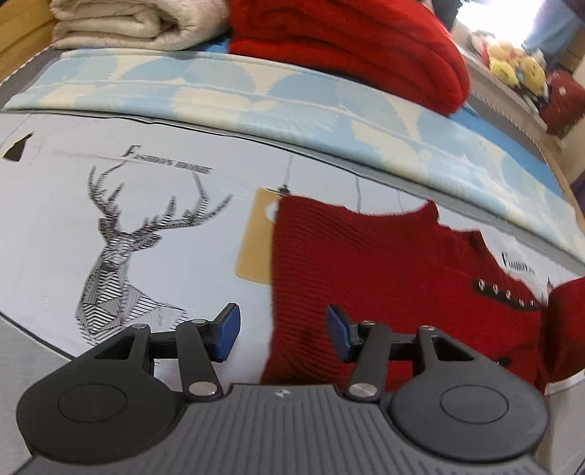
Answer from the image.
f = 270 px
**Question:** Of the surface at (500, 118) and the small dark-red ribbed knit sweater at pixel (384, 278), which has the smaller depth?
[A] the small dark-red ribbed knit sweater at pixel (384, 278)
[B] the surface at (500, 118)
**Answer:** A

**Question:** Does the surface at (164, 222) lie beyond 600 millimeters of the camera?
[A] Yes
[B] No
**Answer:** B

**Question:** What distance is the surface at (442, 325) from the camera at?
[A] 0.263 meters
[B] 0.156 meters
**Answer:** A

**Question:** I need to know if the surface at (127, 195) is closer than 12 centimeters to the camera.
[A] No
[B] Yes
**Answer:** A

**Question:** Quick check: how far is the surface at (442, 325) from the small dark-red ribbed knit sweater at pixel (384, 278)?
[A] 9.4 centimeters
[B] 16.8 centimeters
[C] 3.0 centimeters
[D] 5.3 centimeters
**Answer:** A

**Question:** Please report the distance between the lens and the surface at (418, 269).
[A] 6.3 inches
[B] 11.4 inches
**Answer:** B

